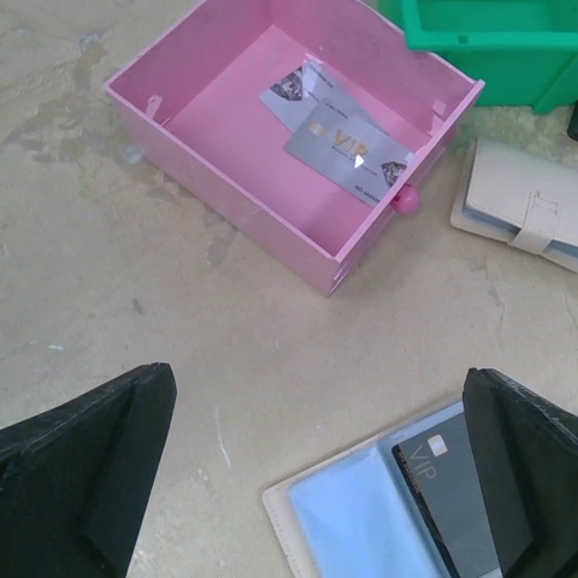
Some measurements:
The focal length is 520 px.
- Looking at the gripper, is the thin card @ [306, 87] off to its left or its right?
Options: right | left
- left
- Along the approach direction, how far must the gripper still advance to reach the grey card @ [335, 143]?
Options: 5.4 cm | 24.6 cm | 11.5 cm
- 24.6 cm
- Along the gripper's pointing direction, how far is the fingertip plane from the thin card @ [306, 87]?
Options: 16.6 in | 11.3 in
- 11.3 in
